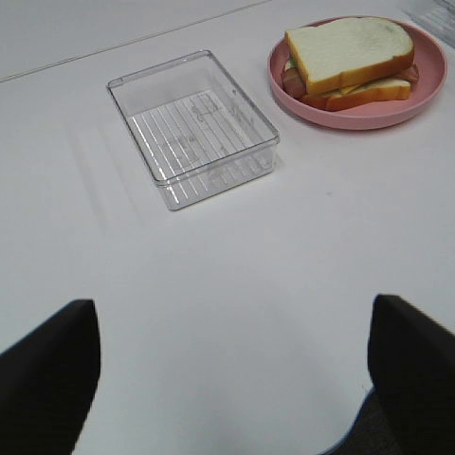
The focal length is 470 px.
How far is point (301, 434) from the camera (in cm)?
33.0
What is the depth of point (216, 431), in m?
0.336
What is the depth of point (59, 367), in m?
0.095
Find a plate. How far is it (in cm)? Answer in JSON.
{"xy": [380, 114], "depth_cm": 53.6}
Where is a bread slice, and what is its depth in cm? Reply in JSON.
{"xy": [349, 51], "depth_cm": 53.9}
